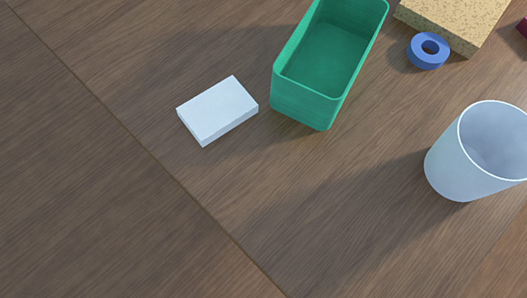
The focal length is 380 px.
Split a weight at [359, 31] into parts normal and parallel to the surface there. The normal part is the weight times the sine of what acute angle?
0°
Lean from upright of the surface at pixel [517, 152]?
3°
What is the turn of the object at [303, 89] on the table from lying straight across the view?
62°
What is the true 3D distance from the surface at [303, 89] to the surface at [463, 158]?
8.8 inches
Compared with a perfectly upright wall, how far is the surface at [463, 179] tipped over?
3°
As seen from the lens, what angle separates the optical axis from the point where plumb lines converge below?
24°
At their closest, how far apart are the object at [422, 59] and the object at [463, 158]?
5.4 inches
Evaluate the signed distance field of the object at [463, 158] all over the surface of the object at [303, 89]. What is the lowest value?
5.7 inches
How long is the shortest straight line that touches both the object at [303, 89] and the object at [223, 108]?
0.9 inches
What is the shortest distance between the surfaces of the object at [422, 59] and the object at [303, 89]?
2.5 inches
